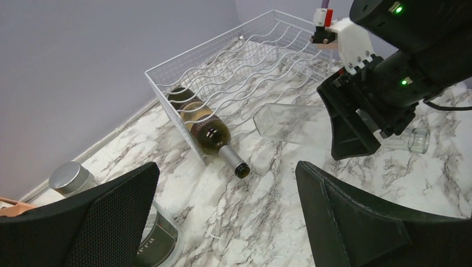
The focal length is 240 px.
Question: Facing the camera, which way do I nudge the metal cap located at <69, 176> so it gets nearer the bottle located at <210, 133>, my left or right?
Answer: left

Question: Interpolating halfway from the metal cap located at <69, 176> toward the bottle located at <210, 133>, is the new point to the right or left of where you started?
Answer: right

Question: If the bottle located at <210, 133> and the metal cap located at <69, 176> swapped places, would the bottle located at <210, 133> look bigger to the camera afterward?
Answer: yes

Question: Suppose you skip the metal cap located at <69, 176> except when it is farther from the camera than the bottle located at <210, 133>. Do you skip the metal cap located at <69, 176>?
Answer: yes

